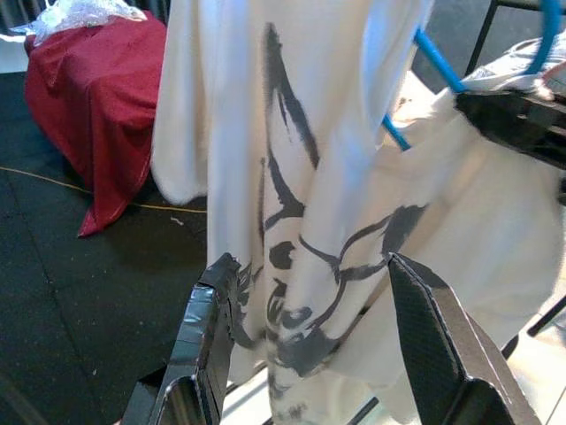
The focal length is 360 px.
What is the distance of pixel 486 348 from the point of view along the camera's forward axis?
72mm

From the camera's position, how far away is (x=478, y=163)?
0.239 m

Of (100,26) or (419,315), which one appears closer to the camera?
(419,315)

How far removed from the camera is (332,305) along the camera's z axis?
30.3 centimetres

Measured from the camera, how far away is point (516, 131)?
177mm

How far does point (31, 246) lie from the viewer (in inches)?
40.26

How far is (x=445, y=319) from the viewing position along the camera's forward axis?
0.077 metres

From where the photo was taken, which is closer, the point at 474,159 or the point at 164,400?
the point at 164,400

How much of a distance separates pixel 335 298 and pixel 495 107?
0.602 ft

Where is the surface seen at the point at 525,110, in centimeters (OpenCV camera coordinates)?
(11.6, -5.0, 17.5)

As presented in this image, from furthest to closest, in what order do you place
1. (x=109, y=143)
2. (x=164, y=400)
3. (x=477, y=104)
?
1. (x=109, y=143)
2. (x=477, y=104)
3. (x=164, y=400)

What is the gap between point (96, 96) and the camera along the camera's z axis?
896 millimetres

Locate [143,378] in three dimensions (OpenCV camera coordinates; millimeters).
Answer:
(-28, 33, 72)

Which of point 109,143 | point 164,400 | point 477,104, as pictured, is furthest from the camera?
point 109,143

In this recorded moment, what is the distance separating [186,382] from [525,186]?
0.249 metres

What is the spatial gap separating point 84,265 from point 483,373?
1.093m

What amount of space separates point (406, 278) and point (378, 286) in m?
0.213

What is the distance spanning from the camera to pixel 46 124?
3.446ft

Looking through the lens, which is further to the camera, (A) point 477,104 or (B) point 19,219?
(B) point 19,219

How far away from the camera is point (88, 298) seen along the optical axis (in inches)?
35.68

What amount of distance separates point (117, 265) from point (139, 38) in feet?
2.086

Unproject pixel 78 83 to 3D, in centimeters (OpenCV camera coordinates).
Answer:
(-53.1, -32.7, 91.3)

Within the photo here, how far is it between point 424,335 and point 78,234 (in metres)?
1.173
